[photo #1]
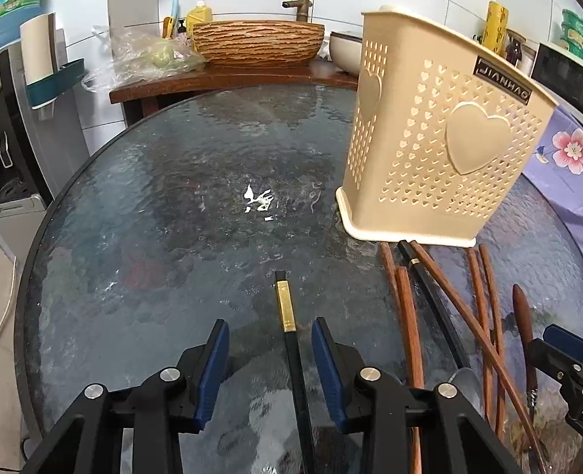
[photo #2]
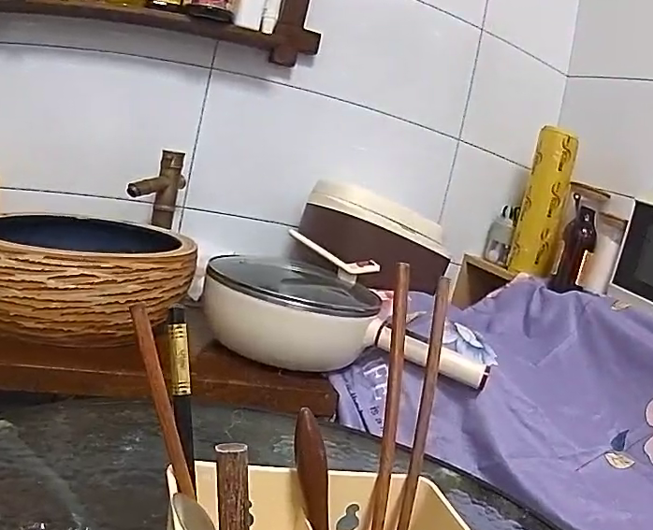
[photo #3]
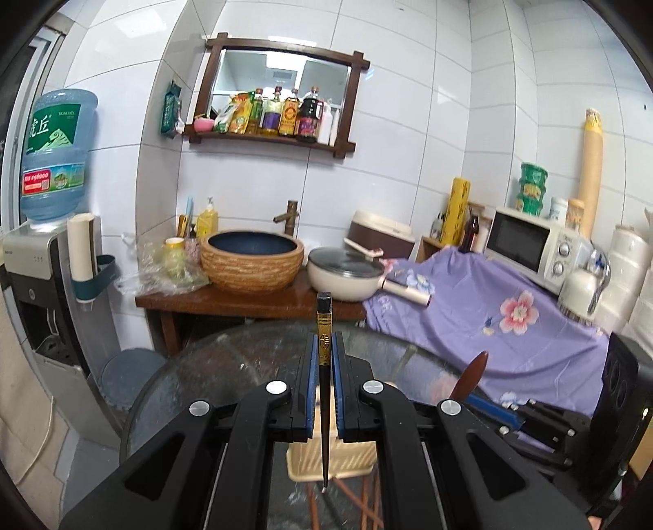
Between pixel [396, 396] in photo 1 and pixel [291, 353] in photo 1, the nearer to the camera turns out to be pixel [396, 396] in photo 1.
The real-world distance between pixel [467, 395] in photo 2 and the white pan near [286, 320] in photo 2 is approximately 29.5 centimetres.
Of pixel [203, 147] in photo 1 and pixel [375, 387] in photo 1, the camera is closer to pixel [375, 387] in photo 1.
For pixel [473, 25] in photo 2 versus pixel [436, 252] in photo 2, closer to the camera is pixel [436, 252] in photo 2.
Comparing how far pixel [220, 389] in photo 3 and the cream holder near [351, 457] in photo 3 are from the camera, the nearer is the cream holder near [351, 457] in photo 3.
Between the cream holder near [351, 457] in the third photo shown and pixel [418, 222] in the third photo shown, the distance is 125.9 centimetres.
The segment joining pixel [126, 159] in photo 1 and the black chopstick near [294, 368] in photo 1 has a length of 28.0 centimetres.
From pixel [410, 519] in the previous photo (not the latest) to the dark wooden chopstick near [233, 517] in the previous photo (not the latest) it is 21.2 centimetres.
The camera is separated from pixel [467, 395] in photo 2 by 83.8 centimetres.
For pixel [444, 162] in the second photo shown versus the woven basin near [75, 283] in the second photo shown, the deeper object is pixel [444, 162] in the second photo shown.
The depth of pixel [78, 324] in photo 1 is 12.2 centimetres.
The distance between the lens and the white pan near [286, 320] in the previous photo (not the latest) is 79.9 centimetres.
